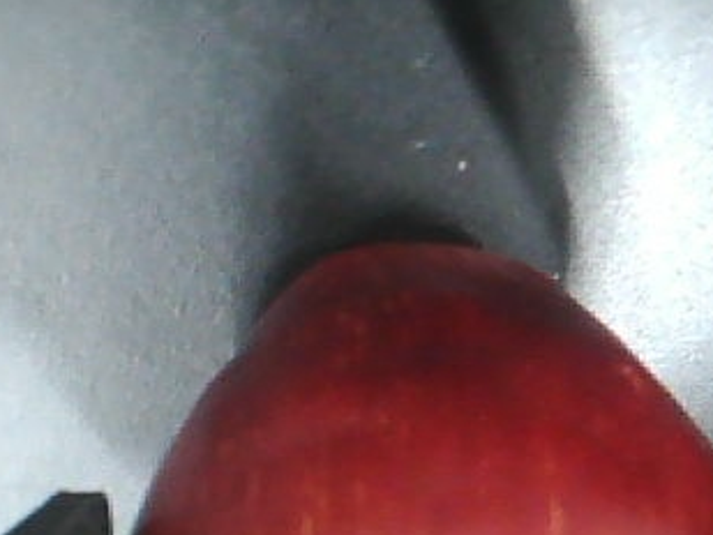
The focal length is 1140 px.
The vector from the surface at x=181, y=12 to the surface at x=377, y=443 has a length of 5.9 cm.
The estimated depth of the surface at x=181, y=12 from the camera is 13.5 cm.
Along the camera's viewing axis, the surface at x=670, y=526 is 10.0 cm out.
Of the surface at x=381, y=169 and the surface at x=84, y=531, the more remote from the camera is the surface at x=381, y=169.
